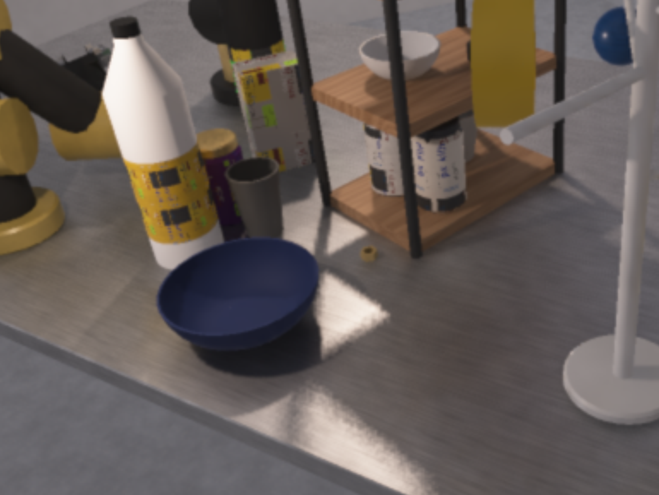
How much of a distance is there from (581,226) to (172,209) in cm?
51.6

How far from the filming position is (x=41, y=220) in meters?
1.16

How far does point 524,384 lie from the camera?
804 mm

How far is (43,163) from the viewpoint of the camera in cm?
138.1

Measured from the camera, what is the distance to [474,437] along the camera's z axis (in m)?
0.76

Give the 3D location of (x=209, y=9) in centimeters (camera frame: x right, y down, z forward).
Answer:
(-19.8, -40.2, 139.2)

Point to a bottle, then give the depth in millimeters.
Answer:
[160,148], 973 millimeters

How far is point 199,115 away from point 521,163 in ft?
2.00

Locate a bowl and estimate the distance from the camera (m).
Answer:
[411,48], 1.067 m

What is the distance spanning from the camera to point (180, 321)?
0.94 metres

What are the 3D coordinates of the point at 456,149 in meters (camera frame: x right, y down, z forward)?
(0.161, -0.124, 1.007)

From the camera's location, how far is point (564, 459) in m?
0.72

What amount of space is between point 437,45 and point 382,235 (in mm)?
259

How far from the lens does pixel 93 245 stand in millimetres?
1149

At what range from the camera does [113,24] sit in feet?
3.03
